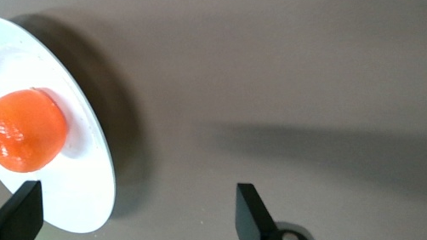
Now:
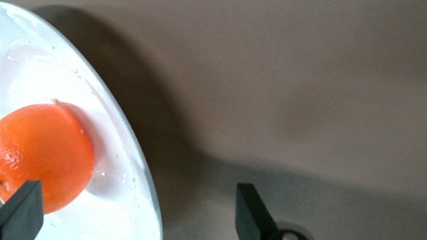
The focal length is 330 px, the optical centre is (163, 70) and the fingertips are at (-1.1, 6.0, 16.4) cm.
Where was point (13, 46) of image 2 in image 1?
out of view
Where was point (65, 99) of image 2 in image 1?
[40, 85]
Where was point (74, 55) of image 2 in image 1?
[44, 50]
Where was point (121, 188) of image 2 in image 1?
[87, 150]
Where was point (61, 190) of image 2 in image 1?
[43, 151]
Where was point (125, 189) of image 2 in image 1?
[90, 151]
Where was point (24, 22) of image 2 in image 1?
[4, 29]
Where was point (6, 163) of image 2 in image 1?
[0, 134]
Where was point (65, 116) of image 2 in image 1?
[41, 97]
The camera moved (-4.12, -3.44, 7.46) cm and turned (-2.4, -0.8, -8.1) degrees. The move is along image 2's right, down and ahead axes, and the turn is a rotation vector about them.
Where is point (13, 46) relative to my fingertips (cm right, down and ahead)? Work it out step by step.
Match in image 1: out of view, so can't triangulate
Estimated depth ≈ 24.1 cm
Right of the camera ≈ -11.1 cm
Down from the camera ≈ -1.8 cm
From the fingertips = (right, down, depth) - fingertips = (-11.1, -1.8, 24.1) - (-1.1, 6.0, 16.4) = (-10.0, -7.8, 7.7) cm
Between the fingers? no
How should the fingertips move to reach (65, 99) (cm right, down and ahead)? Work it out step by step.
Match in image 1: (40, 85)
Lens distortion: small
Without the rotation = (40, 85) rotated by (2.4, 0.8, 8.1) degrees = (45, 54)
Disparity in y = 54 - 99 = -45 px
Pixels from centre = 54 - 70 = -16 px
Depth = (focal length · move down - pixels from centre · move ahead) / disparity = (330 · (-3.44) - (-16) · 7.46) / (-45) = (-1135.2 - (-119.36)) / (-45) = -1015.84 / (-45) = 22.6 cm
Right of the camera = (x - centre x) · depth / focal length = (65 - 163) · 22.6 / 330 = -6.7 cm
Down from the camera = (y - centre y) · depth / focal length = (99 - 70) · 22.6 / 330 = 2.0 cm
From the fingertips = (right, down, depth) - fingertips = (-6.7, 2.0, 22.6) - (-1.1, 6.0, 16.4) = (-5.6, -4.0, 6.2) cm
Between the fingers? no
